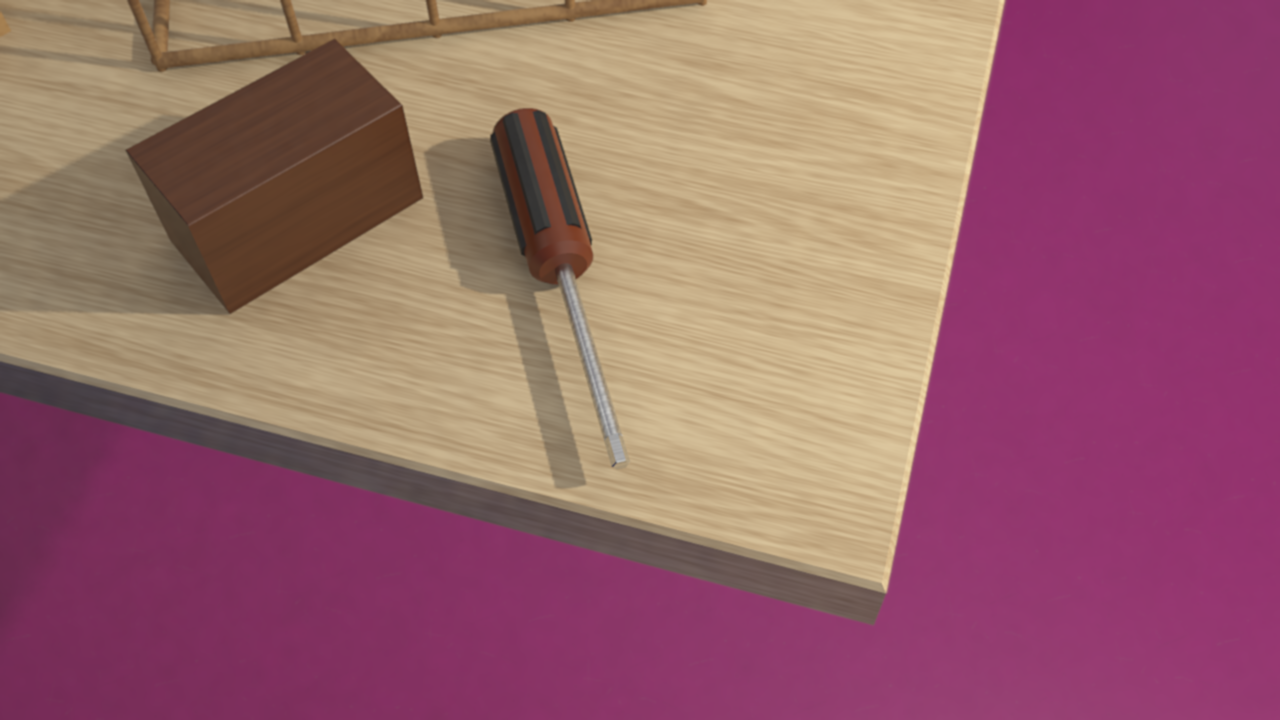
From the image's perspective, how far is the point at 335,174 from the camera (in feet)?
1.432

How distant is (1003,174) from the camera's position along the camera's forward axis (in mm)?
1497

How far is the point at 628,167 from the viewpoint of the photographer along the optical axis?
48.5cm

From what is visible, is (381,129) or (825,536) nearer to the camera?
(825,536)

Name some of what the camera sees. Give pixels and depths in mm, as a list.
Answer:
- screwdriver (554, 238): 436 mm

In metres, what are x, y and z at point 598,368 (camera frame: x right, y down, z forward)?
(-0.014, 0.003, 0.417)

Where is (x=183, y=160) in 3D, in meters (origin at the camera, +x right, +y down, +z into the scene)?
(-0.150, -0.066, 0.422)

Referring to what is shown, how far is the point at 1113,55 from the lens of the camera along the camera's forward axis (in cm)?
160.4

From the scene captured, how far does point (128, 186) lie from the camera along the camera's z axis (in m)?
0.481

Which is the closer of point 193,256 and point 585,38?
point 193,256

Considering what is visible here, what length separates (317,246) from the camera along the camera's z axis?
455 mm

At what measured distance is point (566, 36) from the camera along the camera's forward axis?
0.524 m

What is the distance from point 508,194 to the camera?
1.498ft

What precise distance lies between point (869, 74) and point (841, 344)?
132 mm

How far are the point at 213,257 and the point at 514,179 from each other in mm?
106

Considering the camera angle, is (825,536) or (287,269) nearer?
(825,536)

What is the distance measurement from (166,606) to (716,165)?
0.919 m

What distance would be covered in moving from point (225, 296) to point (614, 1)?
20.0 centimetres
